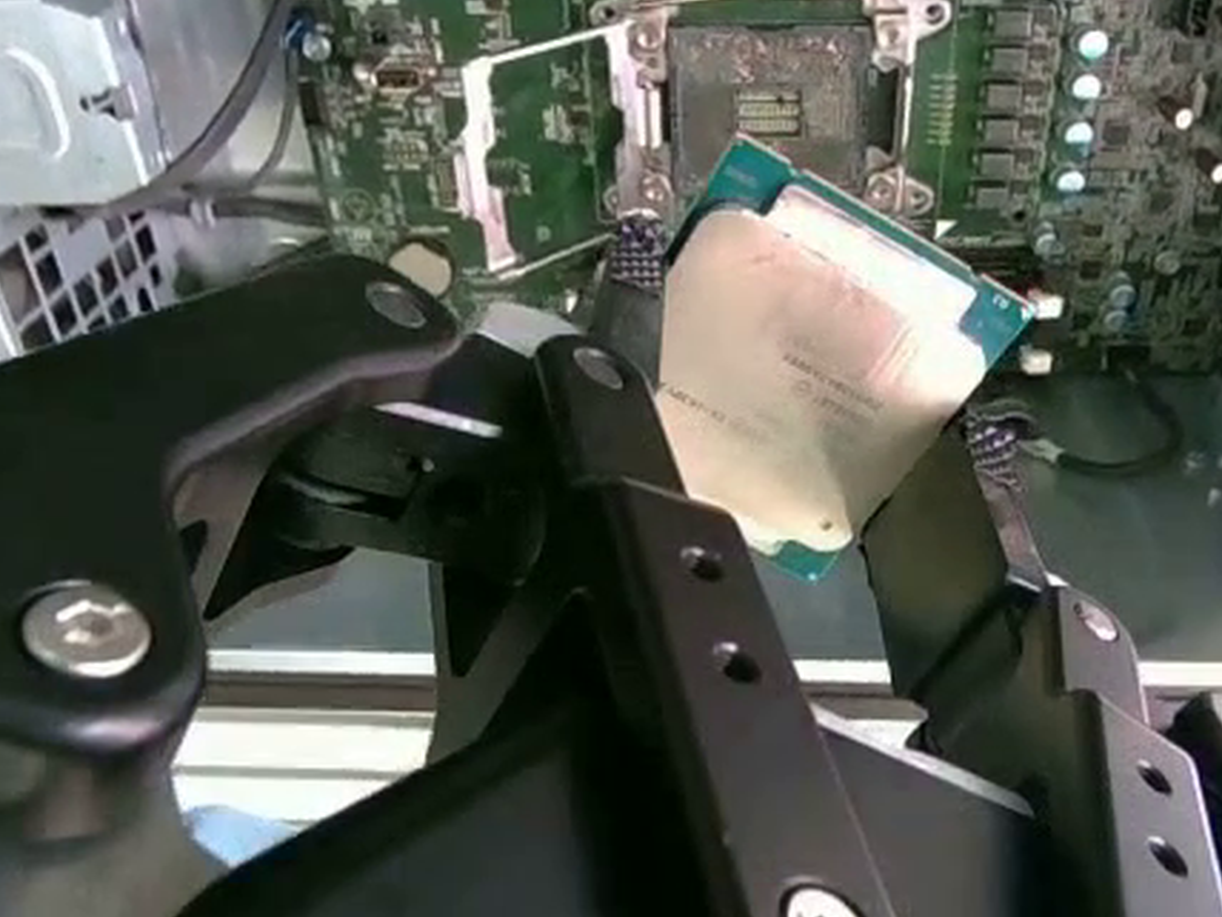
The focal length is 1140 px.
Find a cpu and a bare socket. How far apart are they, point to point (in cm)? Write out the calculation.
Cpu: at (832, 369), depth ~ 14.6 cm
Bare socket: at (758, 84), depth ~ 33.4 cm
Offset across the image ~ 10.0 cm
Depth offset = 33.4 - 14.6 = 18.8 cm
Total distance = sqrt(offset across the image**2 + depth offset**2) = sqrt(10.0**2 + 18.8**2) = 21.3 cm
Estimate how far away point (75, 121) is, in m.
0.27
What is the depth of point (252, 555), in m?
0.10
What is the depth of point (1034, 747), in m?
0.10
